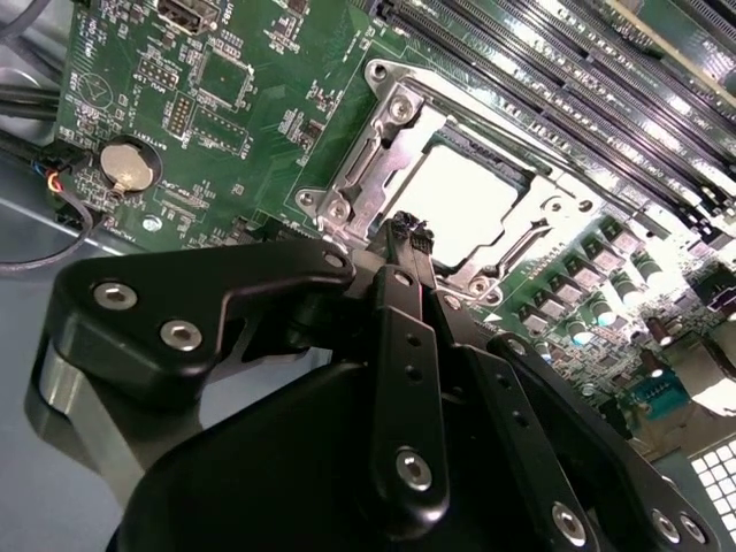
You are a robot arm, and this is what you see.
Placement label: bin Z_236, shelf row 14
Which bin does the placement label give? Z_236
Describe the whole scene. A black robotic hand with several jointed fingers reaches over a green computer circuit board. Its fingertips are near a metal-framed processor socket, with long memory slots to one side and a round coin battery on the other. Some cables lie at the left, and a bright light reflects off the socket.
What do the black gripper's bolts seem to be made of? Silver-colored metal
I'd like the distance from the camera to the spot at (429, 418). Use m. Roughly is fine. 0.07
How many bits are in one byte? Eight
